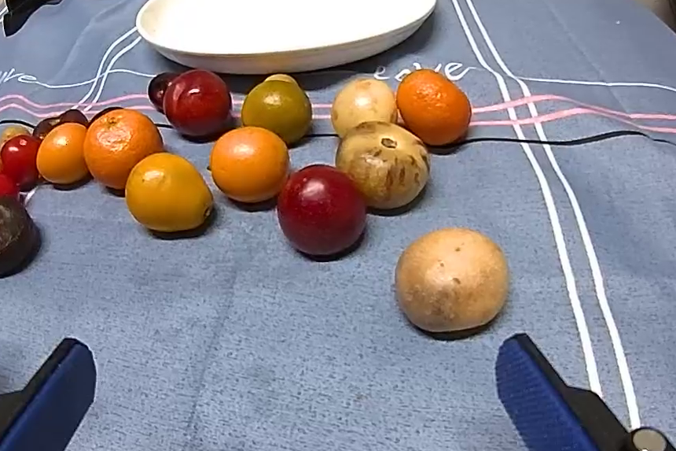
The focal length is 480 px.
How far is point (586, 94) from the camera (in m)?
0.274
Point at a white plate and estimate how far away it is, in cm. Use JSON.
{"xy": [284, 14], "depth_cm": 42.0}
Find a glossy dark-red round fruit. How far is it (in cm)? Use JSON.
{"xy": [318, 202], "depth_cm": 19.7}
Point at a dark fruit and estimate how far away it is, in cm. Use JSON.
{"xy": [196, 99], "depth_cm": 27.1}
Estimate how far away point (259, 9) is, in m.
0.434
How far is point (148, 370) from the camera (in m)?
0.175
